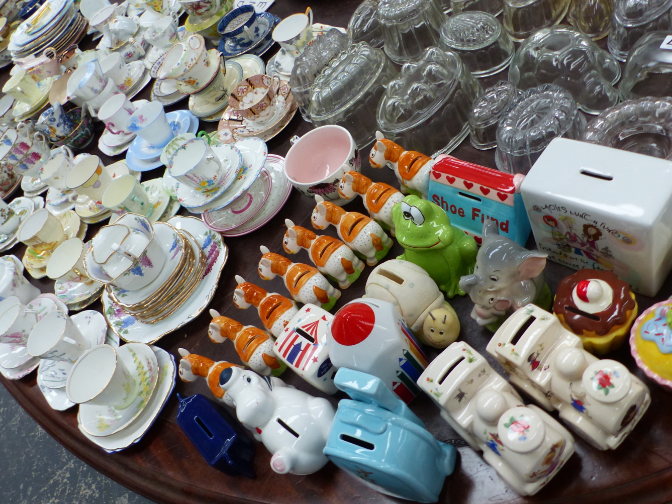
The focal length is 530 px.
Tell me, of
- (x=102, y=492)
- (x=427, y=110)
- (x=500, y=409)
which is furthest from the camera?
(x=102, y=492)

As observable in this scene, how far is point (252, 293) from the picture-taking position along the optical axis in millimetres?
1051

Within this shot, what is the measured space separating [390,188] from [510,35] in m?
0.54

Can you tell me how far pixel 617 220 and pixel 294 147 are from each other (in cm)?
73

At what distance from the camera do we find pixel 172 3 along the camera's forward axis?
2.16 m

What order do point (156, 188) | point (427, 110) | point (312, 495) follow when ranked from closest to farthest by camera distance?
1. point (312, 495)
2. point (427, 110)
3. point (156, 188)

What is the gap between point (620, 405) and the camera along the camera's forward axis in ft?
2.12

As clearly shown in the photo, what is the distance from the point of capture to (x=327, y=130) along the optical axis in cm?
123

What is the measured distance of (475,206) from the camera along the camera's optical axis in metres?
0.94

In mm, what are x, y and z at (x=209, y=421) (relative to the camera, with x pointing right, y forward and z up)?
(-220, 914, -295)

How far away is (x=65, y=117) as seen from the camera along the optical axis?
1.91 m

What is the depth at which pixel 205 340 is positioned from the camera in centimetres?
118

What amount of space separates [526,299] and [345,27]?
3.71ft

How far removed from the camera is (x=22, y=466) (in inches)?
79.1

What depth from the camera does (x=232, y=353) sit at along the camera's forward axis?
112 cm

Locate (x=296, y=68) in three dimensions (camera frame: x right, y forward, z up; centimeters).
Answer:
(-11, 142, 50)

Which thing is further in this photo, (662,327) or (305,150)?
(305,150)

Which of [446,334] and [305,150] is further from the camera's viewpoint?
[305,150]

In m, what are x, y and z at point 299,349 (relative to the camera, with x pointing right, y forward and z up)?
(-0.06, 0.90, -0.17)

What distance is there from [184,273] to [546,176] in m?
0.82

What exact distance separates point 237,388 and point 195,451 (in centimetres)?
24

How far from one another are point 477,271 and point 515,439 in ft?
0.86
